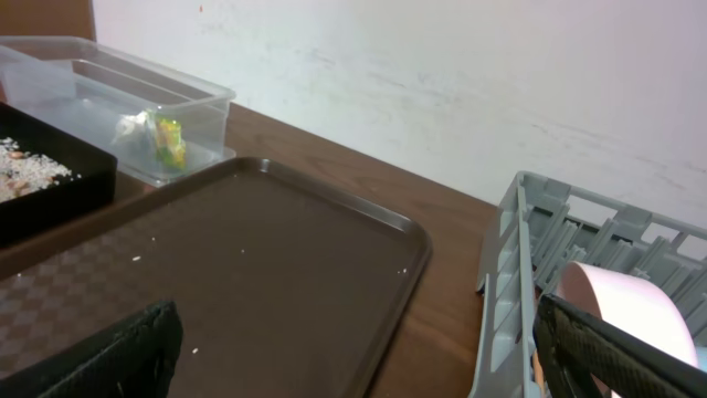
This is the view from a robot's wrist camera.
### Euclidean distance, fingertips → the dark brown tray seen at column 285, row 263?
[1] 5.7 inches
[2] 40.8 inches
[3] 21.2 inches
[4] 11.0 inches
[4] 11.0 inches

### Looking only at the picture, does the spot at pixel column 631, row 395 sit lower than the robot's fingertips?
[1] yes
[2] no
[1] yes

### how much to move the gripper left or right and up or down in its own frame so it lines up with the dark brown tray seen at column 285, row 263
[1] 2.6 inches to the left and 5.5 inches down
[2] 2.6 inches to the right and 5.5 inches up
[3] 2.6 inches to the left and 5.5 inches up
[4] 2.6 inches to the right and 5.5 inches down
[1] 2.6 inches to the left and 5.5 inches down

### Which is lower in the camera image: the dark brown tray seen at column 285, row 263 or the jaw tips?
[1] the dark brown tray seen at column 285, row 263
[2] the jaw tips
[2] the jaw tips

